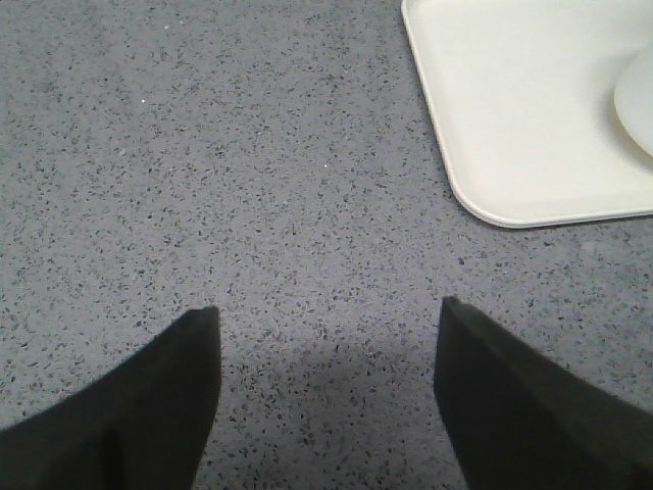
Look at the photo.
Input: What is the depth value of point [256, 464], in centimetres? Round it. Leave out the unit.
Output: 23
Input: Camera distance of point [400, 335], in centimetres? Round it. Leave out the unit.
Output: 26
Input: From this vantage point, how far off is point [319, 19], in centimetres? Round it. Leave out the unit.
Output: 38
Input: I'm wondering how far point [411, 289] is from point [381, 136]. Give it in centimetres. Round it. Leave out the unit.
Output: 11
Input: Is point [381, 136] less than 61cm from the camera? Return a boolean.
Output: True
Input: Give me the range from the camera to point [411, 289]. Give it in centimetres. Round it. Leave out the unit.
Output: 27
